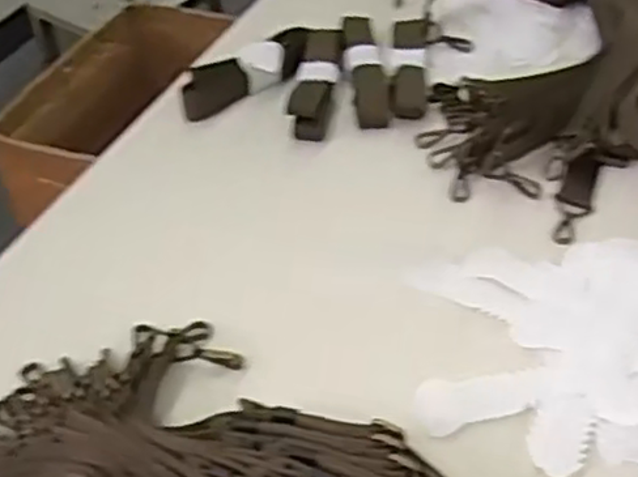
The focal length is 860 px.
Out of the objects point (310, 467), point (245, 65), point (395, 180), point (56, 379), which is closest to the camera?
point (310, 467)

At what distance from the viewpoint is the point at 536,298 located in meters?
0.757

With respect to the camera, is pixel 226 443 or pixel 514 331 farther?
pixel 514 331

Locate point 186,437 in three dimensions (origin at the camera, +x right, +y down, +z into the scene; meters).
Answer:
(-0.098, 0.148, 0.639)

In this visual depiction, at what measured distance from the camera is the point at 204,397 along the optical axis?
2.357ft

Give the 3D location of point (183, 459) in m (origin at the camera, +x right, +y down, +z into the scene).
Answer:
(-0.098, 0.160, 0.623)

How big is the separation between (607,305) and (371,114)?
1.198 feet

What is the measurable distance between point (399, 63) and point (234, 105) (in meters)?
0.201

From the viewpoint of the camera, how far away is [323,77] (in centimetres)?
101.6

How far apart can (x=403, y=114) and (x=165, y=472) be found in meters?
0.513

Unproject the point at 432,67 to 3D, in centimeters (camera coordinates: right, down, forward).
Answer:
(13.6, -20.6, 103.4)

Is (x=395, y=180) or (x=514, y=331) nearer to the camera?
(x=514, y=331)

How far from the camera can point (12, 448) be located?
64.7 centimetres

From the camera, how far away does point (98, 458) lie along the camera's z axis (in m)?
0.634

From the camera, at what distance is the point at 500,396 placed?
0.677m

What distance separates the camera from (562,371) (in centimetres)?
69.4

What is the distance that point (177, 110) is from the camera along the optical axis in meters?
0.995

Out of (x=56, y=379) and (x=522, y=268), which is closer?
(x=56, y=379)

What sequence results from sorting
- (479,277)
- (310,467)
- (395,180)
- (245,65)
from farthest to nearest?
1. (245,65)
2. (395,180)
3. (479,277)
4. (310,467)

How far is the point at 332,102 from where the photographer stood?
3.267 feet

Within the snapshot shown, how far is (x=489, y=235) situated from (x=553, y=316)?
0.122 m

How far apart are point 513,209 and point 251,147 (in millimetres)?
295

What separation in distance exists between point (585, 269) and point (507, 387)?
160 mm
